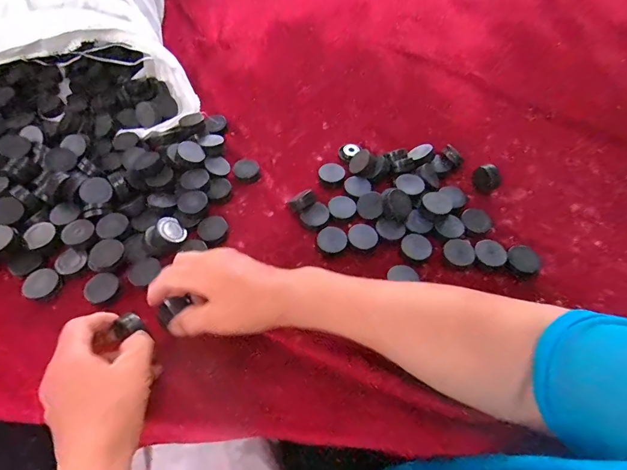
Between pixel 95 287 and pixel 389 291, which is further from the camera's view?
pixel 95 287

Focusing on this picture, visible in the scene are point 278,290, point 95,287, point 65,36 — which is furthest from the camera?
point 65,36

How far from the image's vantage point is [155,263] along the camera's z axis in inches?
14.70

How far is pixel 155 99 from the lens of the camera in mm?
496

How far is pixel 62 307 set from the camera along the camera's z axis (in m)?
0.35

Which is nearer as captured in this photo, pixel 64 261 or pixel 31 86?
pixel 64 261

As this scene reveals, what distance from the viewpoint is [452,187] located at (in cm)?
43.6

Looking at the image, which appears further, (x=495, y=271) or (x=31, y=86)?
(x=31, y=86)

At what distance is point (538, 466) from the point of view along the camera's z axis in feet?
0.77

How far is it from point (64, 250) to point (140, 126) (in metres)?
0.19

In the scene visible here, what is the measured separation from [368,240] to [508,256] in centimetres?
14.8

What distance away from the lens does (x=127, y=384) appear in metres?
0.25

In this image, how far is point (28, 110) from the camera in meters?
0.47

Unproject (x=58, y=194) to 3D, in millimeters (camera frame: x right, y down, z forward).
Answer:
(-283, -45, 391)

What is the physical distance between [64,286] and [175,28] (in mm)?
529

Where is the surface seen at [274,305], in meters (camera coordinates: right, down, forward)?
(-0.033, 0.060, 0.303)

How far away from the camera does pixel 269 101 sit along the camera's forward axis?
55.6cm

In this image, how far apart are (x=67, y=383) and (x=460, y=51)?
0.44 metres

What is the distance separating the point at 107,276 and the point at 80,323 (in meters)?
0.10

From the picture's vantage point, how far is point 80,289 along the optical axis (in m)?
0.36

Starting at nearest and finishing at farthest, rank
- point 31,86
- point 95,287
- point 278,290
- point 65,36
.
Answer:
point 278,290, point 95,287, point 65,36, point 31,86

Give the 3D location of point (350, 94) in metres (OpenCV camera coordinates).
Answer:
(0.053, -0.198, 0.503)

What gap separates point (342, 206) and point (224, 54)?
388mm
